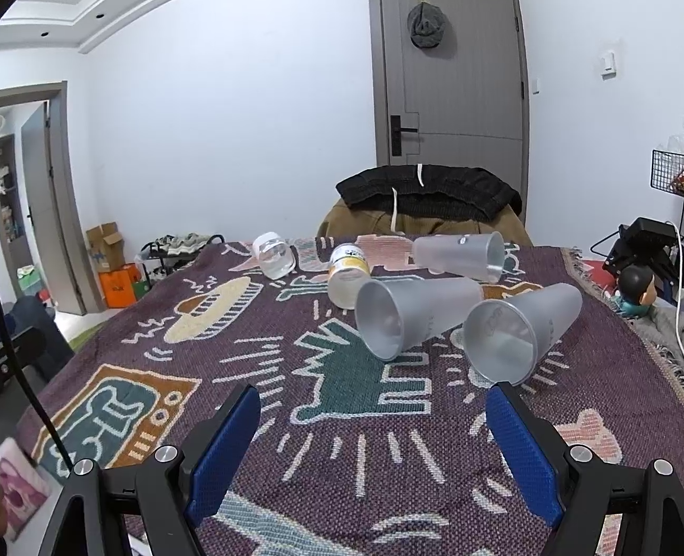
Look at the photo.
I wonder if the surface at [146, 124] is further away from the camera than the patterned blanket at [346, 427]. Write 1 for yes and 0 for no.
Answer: 1
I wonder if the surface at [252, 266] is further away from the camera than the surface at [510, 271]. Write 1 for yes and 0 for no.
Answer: 1
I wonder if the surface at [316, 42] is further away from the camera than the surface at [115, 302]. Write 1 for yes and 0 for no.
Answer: 0
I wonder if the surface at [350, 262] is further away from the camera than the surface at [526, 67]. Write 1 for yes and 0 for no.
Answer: 0
